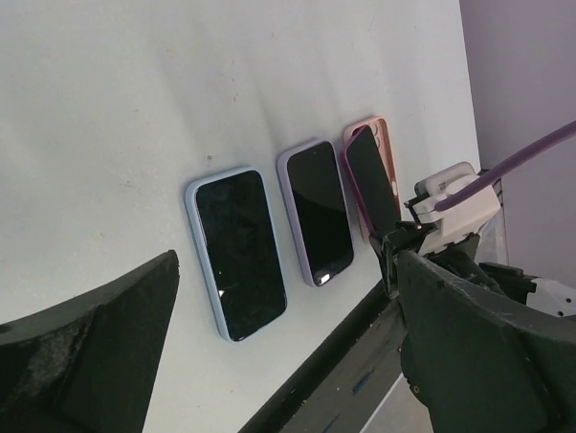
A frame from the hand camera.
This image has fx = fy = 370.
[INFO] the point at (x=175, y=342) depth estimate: 30.5 cm
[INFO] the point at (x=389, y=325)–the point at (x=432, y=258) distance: 23.7 cm
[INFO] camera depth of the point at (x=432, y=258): 31.6 cm
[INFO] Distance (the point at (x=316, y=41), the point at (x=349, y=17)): 6.6 cm
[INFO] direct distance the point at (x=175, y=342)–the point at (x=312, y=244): 16.2 cm
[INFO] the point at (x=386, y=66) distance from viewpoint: 46.8 cm
